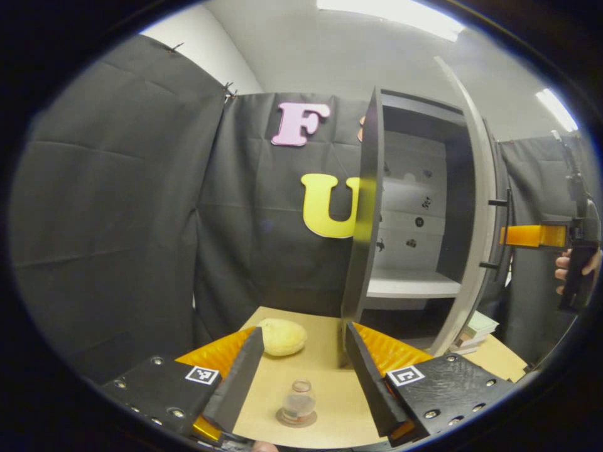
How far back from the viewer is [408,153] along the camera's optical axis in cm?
68.5

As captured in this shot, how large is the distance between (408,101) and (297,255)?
804 mm

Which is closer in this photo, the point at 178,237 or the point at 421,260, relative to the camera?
the point at 421,260

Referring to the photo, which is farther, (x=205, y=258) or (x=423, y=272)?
(x=205, y=258)

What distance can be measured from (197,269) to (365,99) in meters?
1.42

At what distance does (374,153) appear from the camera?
0.48 m

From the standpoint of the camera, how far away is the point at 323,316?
906 mm

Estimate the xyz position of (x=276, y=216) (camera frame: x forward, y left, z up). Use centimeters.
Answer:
(90.5, 11.3, 4.7)

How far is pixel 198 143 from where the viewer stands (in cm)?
82.9

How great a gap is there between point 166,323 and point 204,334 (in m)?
0.34

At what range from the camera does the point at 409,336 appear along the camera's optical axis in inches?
19.22

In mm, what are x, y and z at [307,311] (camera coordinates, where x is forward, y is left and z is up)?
(921, -29, -487)

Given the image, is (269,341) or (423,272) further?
(423,272)

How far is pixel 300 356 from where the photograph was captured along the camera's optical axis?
0.56m

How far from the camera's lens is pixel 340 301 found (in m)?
0.89

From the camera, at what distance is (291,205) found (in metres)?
0.90

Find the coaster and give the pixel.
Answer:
(295, 424)

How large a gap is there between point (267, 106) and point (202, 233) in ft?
2.80
